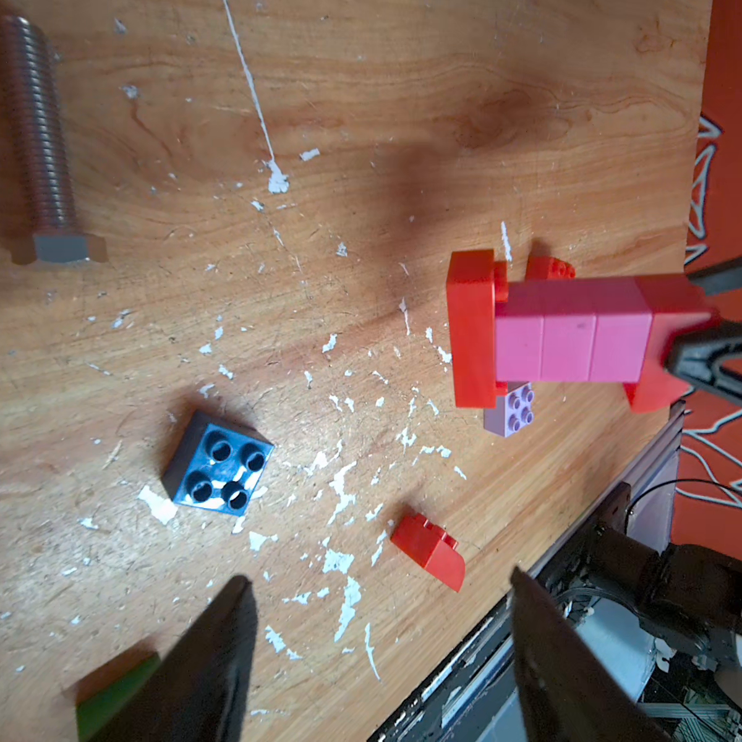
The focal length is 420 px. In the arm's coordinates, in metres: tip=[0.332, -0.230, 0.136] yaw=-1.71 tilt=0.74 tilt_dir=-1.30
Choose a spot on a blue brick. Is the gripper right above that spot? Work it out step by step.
Blue brick: at (222, 454)
Spot straight below the gripper: (224, 457)
Gap right in the image ≈ 0.000 m
Gap up in the image ≈ 0.001 m
Image right, in the arm's axes = (cos(yaw), sin(yaw)) = (cos(-1.71), sin(-1.71)) = (-0.139, -0.990)
Image up, in the arm's axes = (-sin(yaw), cos(yaw)) = (0.990, -0.139)
Move = gap right * image right + gap up * image up = 0.000 * (-0.139, -0.990) + 0.001 * (0.990, -0.139) = (0.001, 0.000) m
New position = tip + move = (0.332, -0.230) + (0.001, 0.000) = (0.333, -0.230) m
Distance to move = sqrt(0.001^2 + 0.000^2) = 0.001 m
Lined up (within 0.02 m)? 0.001 < 0.02, so yes
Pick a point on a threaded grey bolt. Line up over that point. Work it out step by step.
Threaded grey bolt: at (62, 240)
Spot straight below the gripper: (224, 457)
Gap right in the image ≈ -0.042 m
Gap up in the image ≈ 0.077 m
Image right, in the arm's axes = (cos(yaw), sin(yaw)) = (cos(-1.71), sin(-1.71)) = (-0.139, -0.990)
Image up, in the arm's axes = (-sin(yaw), cos(yaw)) = (0.990, -0.139)
Move = gap right * image right + gap up * image up = -0.042 * (-0.139, -0.990) + 0.077 * (0.990, -0.139) = (0.082, 0.031) m
New position = tip + move = (0.332, -0.230) + (0.082, 0.031) = (0.414, -0.199) m
Distance to move = sqrt(0.082^2 + 0.031^2) = 0.088 m
Already lined up (within 0.02 m)? 0.088 >= 0.02, so no
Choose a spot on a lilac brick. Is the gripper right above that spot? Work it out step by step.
Lilac brick: at (511, 415)
Spot straight below the gripper: (224, 457)
Gap right in the image ≈ 0.207 m
Gap up in the image ≈ -0.029 m (measured in the arm's xy plane; from this camera angle, the point appears above the landing spot)
Image right, in the arm's axes = (cos(yaw), sin(yaw)) = (cos(-1.71), sin(-1.71)) = (-0.139, -0.990)
Image up, in the arm's axes = (-sin(yaw), cos(yaw)) = (0.990, -0.139)
Move = gap right * image right + gap up * image up = 0.207 * (-0.139, -0.990) + (-0.029) * (0.990, -0.139) = (-0.057, -0.201) m
New position = tip + move = (0.332, -0.230) + (-0.057, -0.201) = (0.275, -0.431) m
Distance to move = sqrt((-0.057)^2 + (-0.201)^2) = 0.209 m
Lined up (within 0.02 m)? 0.209 >= 0.02, so no
